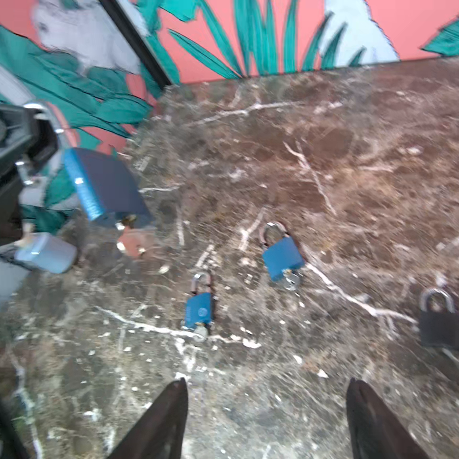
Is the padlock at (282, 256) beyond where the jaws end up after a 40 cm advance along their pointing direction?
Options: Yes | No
No
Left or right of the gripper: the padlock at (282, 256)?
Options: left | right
right
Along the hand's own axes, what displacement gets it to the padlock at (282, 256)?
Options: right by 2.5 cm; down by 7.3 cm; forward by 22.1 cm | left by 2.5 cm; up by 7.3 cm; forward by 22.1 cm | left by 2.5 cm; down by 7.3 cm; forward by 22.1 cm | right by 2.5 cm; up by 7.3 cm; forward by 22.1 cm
right by 2.5 cm; down by 7.3 cm; forward by 22.1 cm
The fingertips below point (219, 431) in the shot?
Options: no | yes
no
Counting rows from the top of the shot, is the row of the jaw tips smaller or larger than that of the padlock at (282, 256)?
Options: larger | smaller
larger
